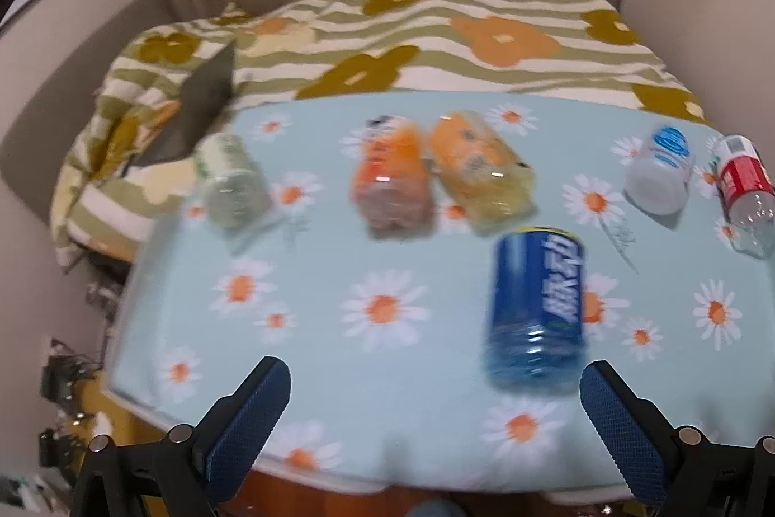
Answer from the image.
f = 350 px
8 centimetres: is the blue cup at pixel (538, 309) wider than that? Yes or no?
no
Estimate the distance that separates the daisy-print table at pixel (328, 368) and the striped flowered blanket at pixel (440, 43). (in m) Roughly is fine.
0.79 metres
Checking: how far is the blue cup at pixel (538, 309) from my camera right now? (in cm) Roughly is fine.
18 centimetres
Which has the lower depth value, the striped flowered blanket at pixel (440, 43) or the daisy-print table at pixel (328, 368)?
the daisy-print table
